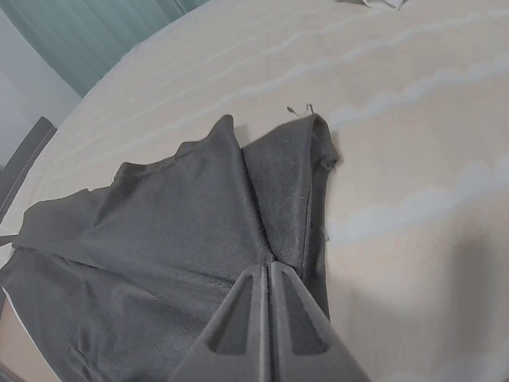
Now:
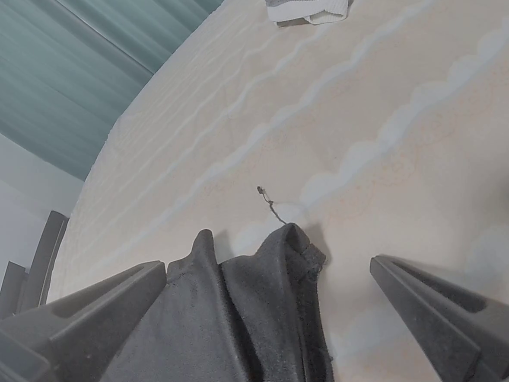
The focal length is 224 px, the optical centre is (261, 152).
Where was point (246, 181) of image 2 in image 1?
[276, 102]
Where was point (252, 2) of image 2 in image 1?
out of view
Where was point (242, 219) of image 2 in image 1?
[266, 128]
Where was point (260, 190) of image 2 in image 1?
[289, 109]
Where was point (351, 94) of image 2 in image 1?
[386, 60]
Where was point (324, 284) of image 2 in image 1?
[334, 178]
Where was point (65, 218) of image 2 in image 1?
[54, 127]
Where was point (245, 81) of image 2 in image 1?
[291, 32]
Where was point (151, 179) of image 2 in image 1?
[170, 94]
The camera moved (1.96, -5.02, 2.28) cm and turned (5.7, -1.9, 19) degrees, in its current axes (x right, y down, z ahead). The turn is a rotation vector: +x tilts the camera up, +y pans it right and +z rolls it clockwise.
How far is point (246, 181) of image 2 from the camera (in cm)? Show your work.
In image 1: (276, 102)
Lens distortion: small
With the camera's turn undone = (276, 102) rotated by (-5.7, 1.9, -19) degrees = (270, 121)
Parallax in y = 121 - 181 = -60 px
Pixels from centre = 121 - 152 = -31 px
Depth = (focal length · move down - pixels from centre · move ahead) / parallax = (224 · (-5.02) - (-31) · 2.28) / (-60) = (-1124.48 - (-70.68)) / (-60) = -1053.8 / (-60) = 17.6 cm
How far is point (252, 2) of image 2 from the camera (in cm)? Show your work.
In image 1: out of view, so can't triangulate
Depth ≈ 50.0 cm
